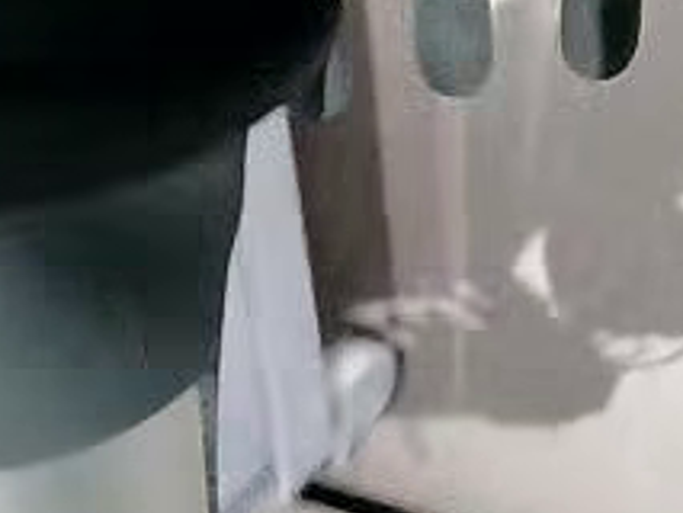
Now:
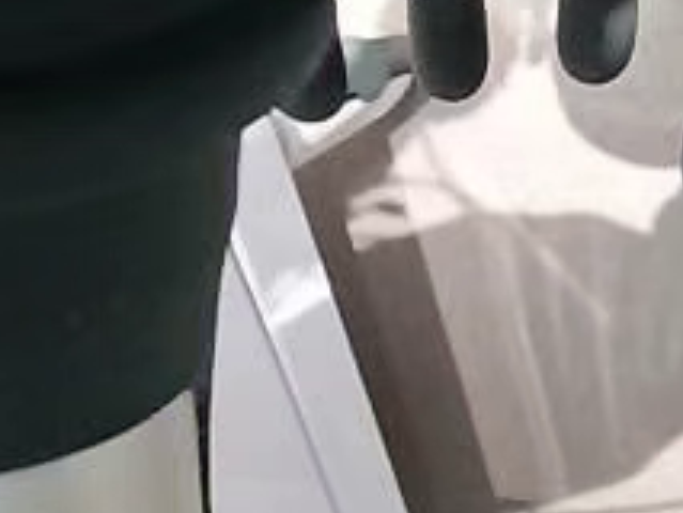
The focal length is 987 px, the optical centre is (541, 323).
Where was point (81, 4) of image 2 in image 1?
on the gripper
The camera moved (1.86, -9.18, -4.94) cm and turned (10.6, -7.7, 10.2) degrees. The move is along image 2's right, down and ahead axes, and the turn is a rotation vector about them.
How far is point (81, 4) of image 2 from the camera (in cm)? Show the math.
In image 1: it moves with the camera, so can't triangulate
Depth by eye ≈ 4.8 cm
